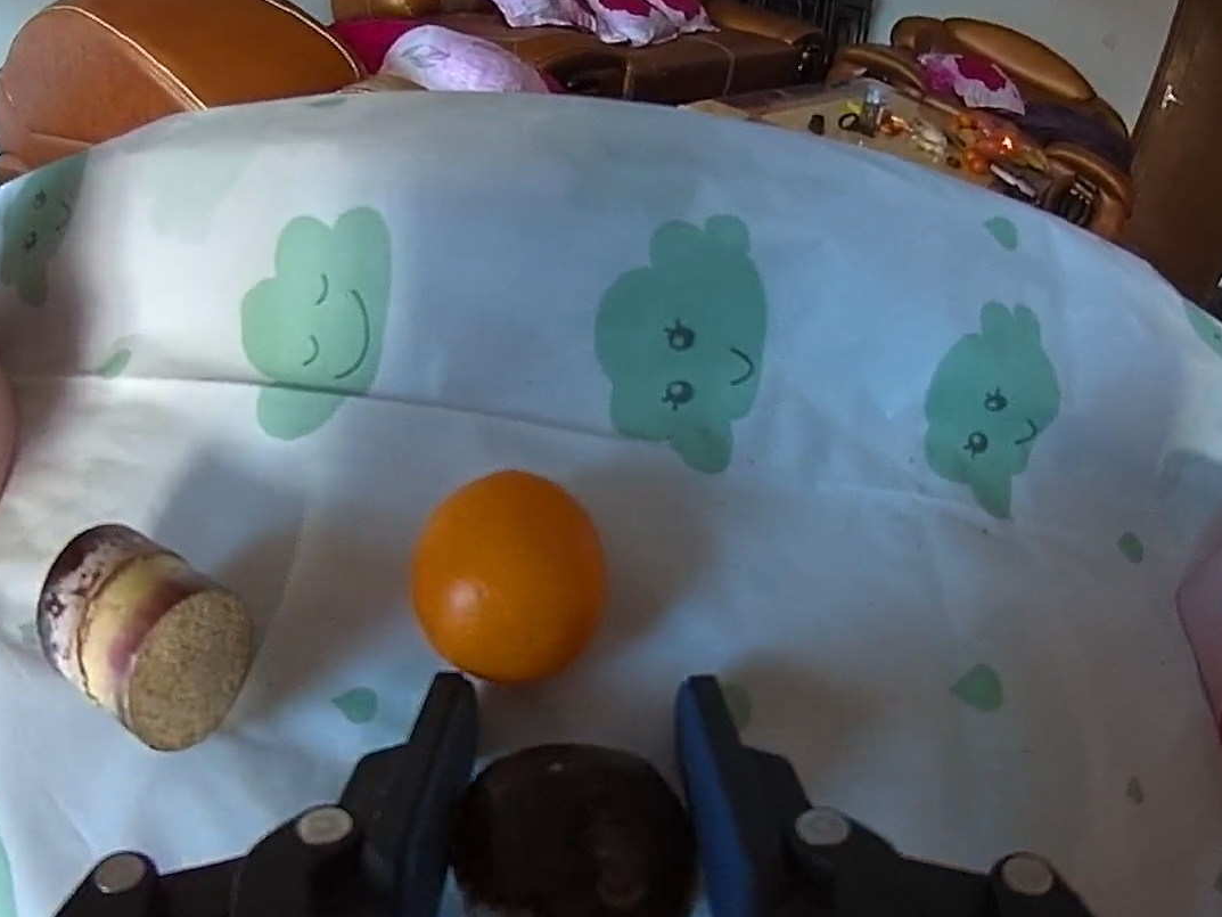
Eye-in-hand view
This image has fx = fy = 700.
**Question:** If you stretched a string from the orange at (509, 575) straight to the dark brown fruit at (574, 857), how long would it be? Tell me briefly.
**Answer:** It comes to 4.6 cm.

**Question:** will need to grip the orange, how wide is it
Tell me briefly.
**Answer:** roughly 3.4 cm

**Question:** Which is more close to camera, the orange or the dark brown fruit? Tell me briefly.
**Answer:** The dark brown fruit is closest.

